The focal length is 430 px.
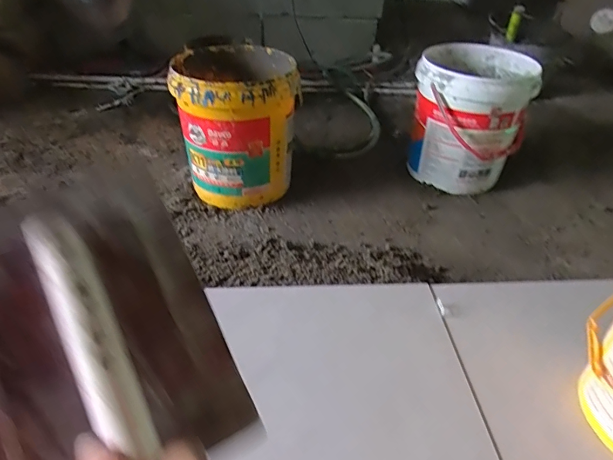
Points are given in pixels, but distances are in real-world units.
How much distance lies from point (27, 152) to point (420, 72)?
3.731ft

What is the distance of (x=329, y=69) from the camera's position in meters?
2.007

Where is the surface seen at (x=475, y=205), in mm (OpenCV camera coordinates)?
(472, -67, 1209)

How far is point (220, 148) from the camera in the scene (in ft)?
3.459

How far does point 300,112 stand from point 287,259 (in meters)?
0.834

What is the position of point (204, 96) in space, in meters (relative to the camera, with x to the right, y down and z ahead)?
(-0.228, -0.300, 0.971)

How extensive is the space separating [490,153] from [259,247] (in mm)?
677

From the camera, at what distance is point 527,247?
108.0 cm

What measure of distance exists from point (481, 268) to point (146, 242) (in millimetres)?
896

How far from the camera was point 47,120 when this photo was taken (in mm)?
1484

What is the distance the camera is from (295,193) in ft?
4.052

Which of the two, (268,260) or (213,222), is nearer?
(268,260)

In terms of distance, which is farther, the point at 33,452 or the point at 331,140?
the point at 331,140

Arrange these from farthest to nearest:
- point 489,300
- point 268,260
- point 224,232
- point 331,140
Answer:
point 331,140 > point 224,232 > point 268,260 > point 489,300

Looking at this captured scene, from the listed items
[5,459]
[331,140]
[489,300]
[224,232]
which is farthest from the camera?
[331,140]

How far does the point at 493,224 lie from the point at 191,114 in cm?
81.7

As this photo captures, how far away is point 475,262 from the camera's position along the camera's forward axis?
40.99 inches

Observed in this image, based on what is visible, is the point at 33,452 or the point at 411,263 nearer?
the point at 33,452

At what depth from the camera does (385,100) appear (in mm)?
1794

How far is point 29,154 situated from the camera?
4.066 ft

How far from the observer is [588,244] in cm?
108.5

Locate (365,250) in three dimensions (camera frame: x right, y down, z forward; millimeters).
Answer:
(138, 49, 1013)

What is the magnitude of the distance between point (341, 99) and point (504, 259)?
0.992 meters
